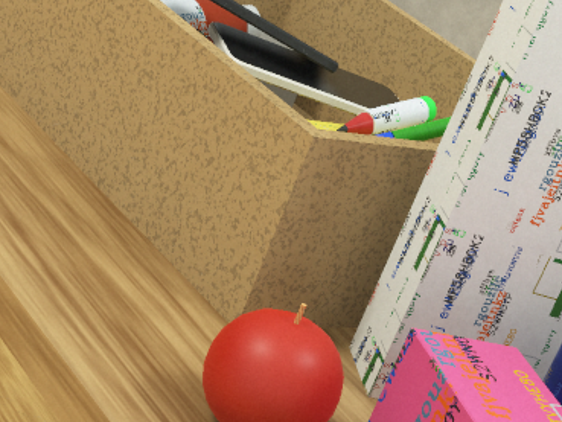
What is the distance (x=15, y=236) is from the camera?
30.40 inches

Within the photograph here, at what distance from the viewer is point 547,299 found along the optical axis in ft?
2.42

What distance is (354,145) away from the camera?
0.74m

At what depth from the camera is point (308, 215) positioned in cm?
75.2

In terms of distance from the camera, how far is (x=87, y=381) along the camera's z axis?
0.66 m

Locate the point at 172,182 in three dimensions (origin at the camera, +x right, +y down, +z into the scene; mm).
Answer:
(-63, -17, 815)

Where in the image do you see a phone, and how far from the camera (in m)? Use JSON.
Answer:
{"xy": [244, 14], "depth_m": 0.944}

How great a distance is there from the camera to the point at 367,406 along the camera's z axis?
0.74 meters

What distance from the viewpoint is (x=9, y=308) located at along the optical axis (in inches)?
28.37

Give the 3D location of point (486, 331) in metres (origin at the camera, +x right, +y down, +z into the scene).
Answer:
(0.111, 0.065, 0.742)

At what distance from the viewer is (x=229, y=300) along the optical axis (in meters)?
0.77

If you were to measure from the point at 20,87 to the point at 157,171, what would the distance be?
0.558ft
